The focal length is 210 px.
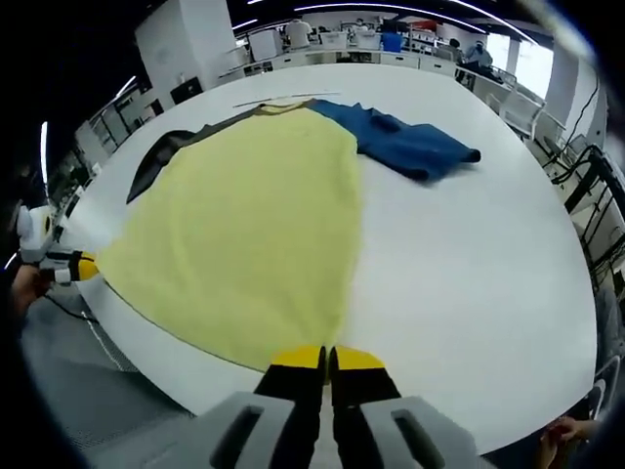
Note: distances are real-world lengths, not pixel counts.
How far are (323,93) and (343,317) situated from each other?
47.2 cm

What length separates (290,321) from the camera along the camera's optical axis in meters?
0.132

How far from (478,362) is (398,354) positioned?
0.210 feet

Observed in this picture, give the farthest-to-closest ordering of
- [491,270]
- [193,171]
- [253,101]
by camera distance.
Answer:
1. [253,101]
2. [193,171]
3. [491,270]

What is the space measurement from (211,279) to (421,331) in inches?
6.62

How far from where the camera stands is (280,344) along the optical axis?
0.406ft

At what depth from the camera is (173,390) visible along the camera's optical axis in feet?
0.348

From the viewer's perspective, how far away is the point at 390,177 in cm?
19.7

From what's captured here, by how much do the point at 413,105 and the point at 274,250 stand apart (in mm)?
399

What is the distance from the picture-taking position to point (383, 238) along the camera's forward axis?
160 mm

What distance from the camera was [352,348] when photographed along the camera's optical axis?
12.1 centimetres

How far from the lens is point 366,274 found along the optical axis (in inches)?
5.75

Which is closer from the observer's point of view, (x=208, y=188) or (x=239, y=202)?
(x=239, y=202)

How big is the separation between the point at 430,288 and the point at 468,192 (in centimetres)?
12.8

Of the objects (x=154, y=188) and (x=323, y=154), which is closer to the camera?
(x=323, y=154)

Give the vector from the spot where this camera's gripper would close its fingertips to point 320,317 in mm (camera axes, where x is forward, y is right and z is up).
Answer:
(4, -13, 11)

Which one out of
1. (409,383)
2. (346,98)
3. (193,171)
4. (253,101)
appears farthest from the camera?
(253,101)

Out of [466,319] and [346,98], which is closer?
[466,319]

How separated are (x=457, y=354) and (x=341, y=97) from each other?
0.467 m

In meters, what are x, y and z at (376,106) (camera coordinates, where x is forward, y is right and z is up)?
(0.309, 0.099, 0.271)

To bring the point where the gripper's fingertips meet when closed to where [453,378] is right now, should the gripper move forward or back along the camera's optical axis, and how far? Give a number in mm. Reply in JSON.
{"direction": "back", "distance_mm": 30}

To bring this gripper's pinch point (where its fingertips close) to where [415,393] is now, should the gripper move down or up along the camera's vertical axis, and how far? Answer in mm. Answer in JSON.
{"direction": "down", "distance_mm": 36}

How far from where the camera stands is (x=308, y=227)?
6.76 inches

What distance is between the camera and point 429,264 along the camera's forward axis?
14.3cm

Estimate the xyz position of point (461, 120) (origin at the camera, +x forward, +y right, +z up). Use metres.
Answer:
(0.279, 0.272, 0.256)

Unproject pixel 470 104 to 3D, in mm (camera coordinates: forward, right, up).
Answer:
(349, 404, 403)

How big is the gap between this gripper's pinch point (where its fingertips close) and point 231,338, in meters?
0.079
